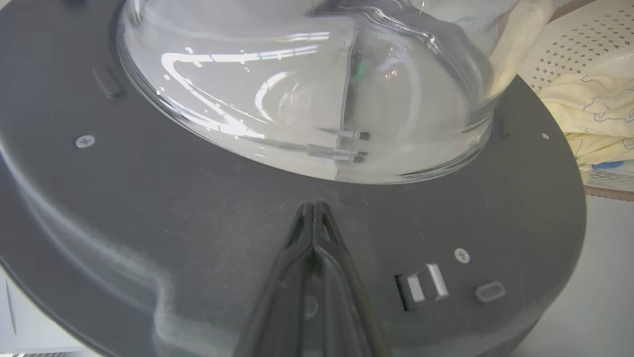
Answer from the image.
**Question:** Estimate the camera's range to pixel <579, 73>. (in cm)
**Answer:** 34.0 cm

